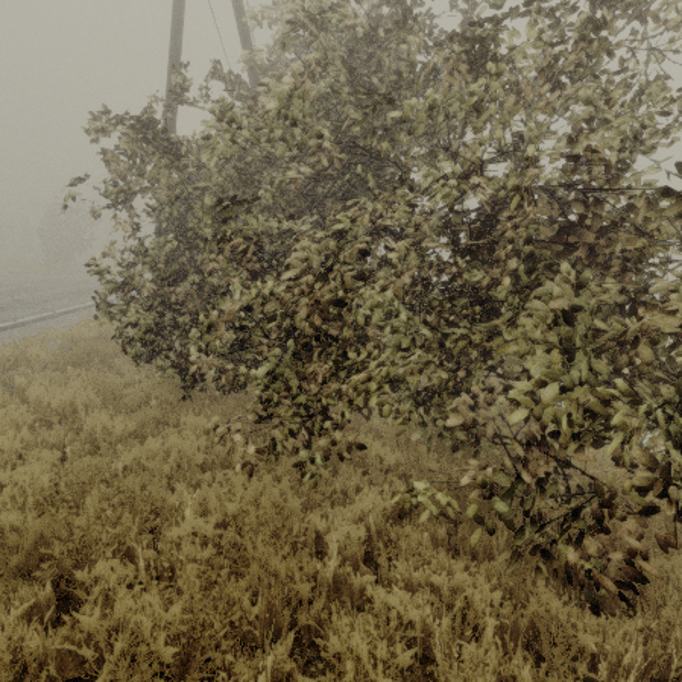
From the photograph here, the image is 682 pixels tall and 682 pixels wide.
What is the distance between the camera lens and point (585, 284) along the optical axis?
351 cm

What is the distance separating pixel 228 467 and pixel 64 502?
1.73 metres

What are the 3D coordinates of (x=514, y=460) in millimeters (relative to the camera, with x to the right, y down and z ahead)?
(1718, 1183, 4962)

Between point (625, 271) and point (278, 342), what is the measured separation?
9.83ft

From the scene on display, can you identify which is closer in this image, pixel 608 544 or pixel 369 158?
pixel 608 544

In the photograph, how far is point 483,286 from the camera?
12.7ft

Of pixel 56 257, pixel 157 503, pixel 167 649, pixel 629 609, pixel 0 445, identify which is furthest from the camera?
pixel 56 257

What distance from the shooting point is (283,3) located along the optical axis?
7.71m

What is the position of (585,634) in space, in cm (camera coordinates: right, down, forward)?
(164, 196, 342)

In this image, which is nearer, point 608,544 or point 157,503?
point 608,544

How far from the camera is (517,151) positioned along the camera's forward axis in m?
3.50

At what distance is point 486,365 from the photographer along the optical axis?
514cm

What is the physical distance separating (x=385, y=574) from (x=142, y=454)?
3111 millimetres

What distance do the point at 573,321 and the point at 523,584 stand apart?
6.32 ft

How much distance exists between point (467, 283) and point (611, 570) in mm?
2381

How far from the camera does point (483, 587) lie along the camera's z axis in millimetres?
3511

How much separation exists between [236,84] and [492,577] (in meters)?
8.28

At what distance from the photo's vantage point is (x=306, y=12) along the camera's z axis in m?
5.16

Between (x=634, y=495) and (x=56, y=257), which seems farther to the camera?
(x=56, y=257)

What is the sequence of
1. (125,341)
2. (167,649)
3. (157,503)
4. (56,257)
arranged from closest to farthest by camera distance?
(167,649)
(157,503)
(125,341)
(56,257)

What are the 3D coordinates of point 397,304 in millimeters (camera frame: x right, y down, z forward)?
(407, -274, 3562)

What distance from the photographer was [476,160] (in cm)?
397

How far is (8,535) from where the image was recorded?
3717 millimetres
